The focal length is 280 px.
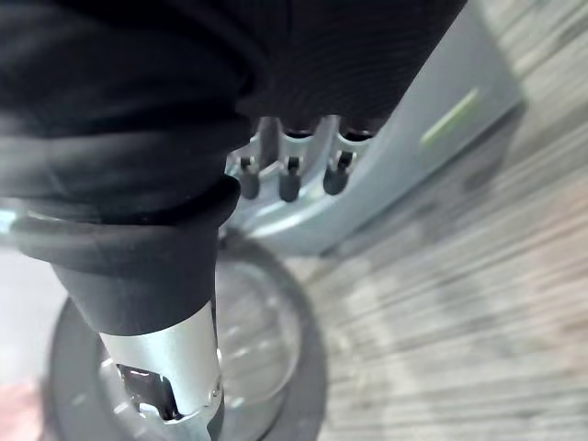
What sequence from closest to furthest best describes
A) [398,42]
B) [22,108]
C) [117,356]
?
[22,108]
[398,42]
[117,356]

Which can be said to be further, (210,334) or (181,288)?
(210,334)

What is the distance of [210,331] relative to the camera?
0.290 ft

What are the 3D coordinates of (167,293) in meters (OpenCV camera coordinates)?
(-0.028, 0.015, 0.066)

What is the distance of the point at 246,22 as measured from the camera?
0.045 metres

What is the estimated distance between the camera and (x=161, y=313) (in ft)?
0.228

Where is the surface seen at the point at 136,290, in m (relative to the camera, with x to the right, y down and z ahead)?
(-0.034, 0.014, 0.064)

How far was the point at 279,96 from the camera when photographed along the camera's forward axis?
6.7cm

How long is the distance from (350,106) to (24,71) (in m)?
0.069

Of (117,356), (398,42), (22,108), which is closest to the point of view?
(22,108)

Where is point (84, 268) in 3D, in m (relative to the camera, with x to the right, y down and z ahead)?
(-0.046, 0.008, 0.063)

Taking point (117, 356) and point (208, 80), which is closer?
point (208, 80)

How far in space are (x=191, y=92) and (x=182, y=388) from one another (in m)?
0.097

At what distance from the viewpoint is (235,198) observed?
69 mm

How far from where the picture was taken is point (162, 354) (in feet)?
0.263

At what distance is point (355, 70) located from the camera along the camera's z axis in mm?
64

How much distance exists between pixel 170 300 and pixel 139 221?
0.023 meters

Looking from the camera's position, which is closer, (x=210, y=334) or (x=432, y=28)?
(x=432, y=28)

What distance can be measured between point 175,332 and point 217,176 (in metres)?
0.045

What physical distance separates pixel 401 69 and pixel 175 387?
0.121 meters

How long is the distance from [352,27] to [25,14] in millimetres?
51

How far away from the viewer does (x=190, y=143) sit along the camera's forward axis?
0.166 ft

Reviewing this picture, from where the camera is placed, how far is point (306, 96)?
6.8 centimetres
